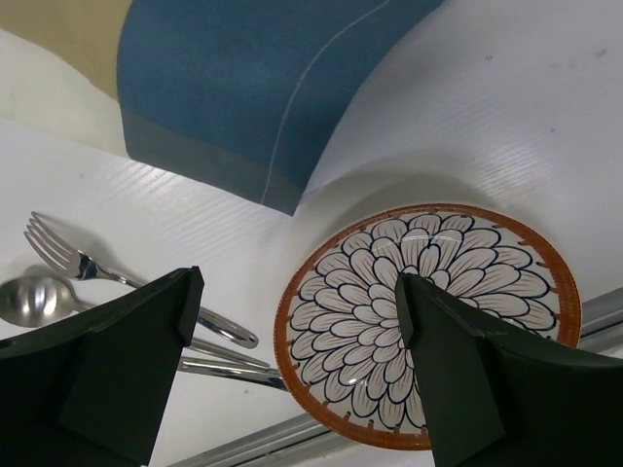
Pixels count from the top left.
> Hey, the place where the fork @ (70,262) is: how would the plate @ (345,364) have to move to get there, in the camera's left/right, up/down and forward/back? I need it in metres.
0.207 to the left, 0.082 up, 0.018 back
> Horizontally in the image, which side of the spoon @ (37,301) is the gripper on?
right
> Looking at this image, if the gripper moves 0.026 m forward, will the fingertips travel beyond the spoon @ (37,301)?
No
